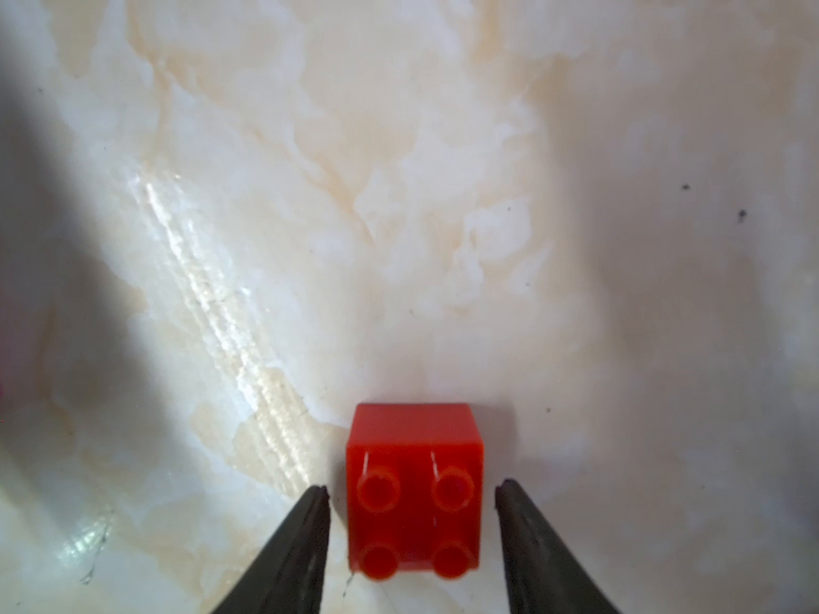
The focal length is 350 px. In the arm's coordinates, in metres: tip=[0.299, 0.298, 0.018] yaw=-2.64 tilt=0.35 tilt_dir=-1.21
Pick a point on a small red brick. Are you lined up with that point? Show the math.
Small red brick: pixel (415, 449)
Going straight down, the gripper lands at: (416, 508)
Error right in the image ≈ -0.001 m
Error up in the image ≈ 0.021 m
Image right, in the arm's axes = (cos(yaw), sin(yaw)) = (cos(-2.64), sin(-2.64)) = (-0.877, -0.481)
Image up, in the arm's axes = (-sin(yaw), cos(yaw)) = (0.481, -0.877)
Move = error right × image right + error up × image up = -0.001 × (-0.877, -0.481) + 0.021 × (0.481, -0.877) = (0.011, -0.018) m
Goal = tip + move = (0.299, 0.298) + (0.011, -0.018) = (0.310, 0.280) m
Length of the move = √(0.011² + (-0.018)²) = 0.021 m
Lined up (within 0.02 m)? 0.021 ≥ 0.02, so no
